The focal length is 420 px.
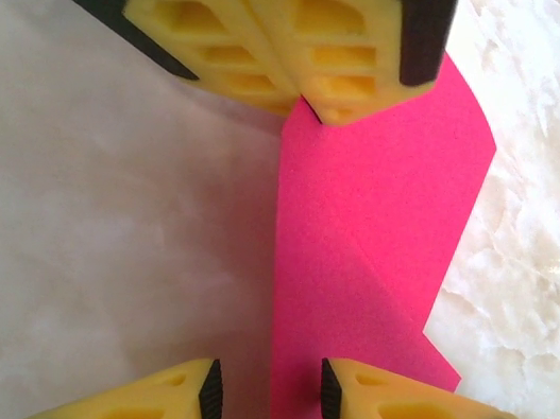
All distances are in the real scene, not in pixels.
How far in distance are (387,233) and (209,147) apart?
6.4 cm

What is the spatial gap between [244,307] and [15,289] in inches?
2.26

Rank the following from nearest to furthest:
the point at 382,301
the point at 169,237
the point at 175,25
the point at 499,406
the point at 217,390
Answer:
the point at 175,25 → the point at 217,390 → the point at 169,237 → the point at 382,301 → the point at 499,406

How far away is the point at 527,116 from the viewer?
0.697ft

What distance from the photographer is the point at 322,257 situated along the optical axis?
0.117 metres

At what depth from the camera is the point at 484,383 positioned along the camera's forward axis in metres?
0.163

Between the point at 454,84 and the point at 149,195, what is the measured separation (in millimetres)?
130

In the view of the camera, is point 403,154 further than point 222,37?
Yes

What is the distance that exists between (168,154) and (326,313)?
0.062 meters

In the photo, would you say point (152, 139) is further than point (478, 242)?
No

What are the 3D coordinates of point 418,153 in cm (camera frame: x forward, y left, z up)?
(15.2, -5.0, 2.0)

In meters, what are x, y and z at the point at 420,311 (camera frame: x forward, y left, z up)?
(0.148, -0.050, -0.036)

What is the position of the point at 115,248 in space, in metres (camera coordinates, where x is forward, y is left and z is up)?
(0.104, 0.042, -0.010)

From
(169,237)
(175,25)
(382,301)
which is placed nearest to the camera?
(175,25)

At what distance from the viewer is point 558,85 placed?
0.234m

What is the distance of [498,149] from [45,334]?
194 mm

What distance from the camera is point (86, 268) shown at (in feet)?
0.328

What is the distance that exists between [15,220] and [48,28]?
0.050 metres

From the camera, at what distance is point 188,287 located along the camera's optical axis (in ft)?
0.367

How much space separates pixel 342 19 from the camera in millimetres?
53

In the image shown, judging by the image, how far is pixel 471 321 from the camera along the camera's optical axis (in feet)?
0.544

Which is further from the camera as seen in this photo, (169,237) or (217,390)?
(169,237)

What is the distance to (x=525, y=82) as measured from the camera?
0.713 feet
